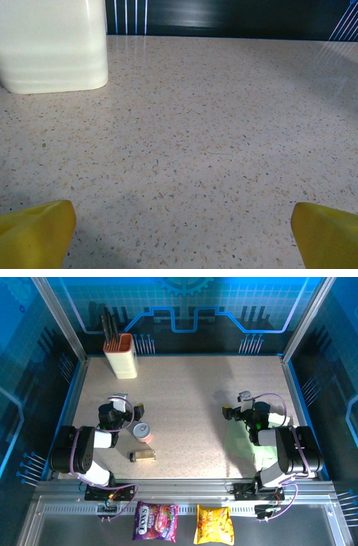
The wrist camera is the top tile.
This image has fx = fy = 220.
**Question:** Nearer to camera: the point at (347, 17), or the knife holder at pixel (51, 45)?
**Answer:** The knife holder at pixel (51, 45)

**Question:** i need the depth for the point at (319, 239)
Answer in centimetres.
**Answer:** 7.5 centimetres

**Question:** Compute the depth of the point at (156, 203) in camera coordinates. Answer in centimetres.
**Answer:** 18.3 centimetres

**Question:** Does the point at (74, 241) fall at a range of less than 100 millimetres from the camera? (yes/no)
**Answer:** No

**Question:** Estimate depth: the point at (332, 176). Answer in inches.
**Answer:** 9.2 inches

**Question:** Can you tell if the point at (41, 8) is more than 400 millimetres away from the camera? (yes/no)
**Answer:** No

